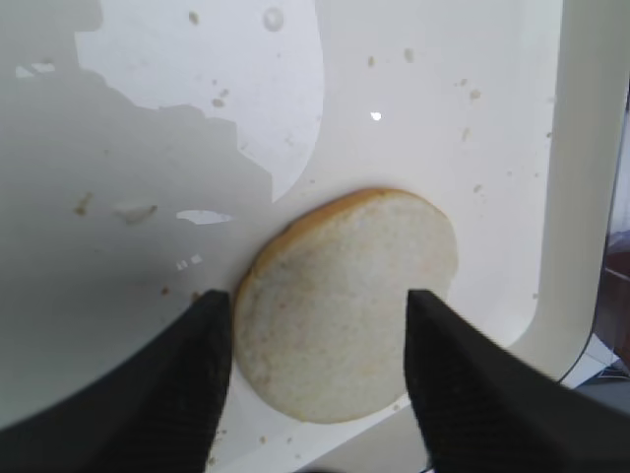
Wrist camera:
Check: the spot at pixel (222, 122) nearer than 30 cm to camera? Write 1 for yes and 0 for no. 1
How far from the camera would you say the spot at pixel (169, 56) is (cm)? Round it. 12 cm
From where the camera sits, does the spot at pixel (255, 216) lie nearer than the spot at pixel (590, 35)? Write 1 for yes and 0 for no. 1
